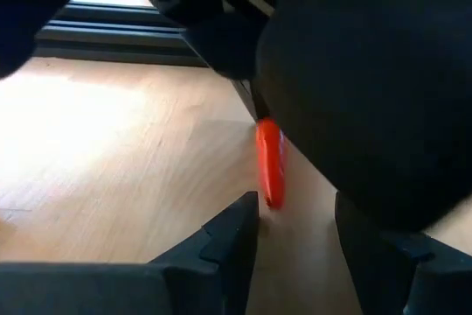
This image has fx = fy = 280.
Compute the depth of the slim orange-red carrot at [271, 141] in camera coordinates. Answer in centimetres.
~12.9 cm
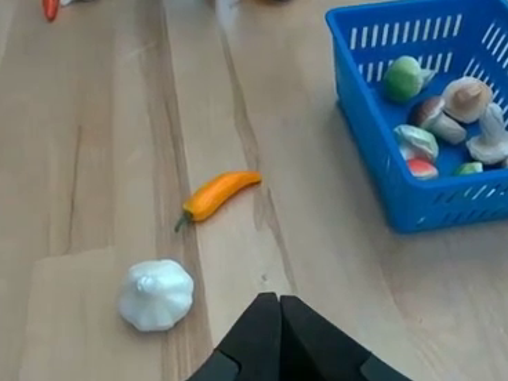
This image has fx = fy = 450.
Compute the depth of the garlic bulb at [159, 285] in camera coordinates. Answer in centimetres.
~20.9 cm
